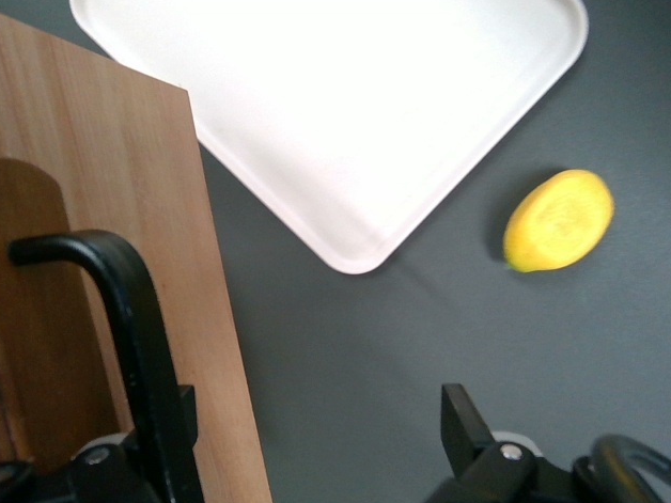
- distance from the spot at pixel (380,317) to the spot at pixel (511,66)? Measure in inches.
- 9.0 in.
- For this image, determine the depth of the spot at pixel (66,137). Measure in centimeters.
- 14.2 cm.
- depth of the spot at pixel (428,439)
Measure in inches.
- 14.8 in.
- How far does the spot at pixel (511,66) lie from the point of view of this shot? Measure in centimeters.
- 30.9 cm.
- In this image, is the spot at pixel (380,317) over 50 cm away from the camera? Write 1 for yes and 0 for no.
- 0
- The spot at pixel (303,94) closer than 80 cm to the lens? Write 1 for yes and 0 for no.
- 1
